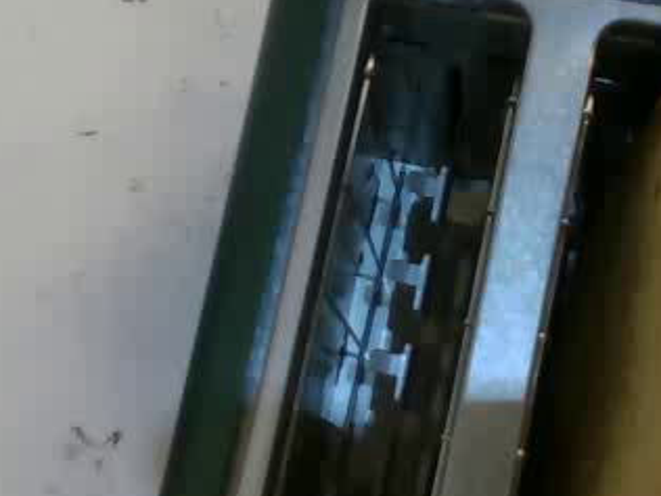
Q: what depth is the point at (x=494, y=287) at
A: 25.3 cm
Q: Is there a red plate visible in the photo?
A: No, there is not.
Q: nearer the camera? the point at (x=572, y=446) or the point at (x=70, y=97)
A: the point at (x=572, y=446)
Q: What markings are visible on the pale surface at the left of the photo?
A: Small dark specks and smudges.
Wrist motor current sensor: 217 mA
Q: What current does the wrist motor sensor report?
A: 217 mA
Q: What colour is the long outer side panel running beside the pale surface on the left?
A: The side panel is dark green.
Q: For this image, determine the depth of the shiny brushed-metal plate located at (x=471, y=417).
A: 24.8 cm
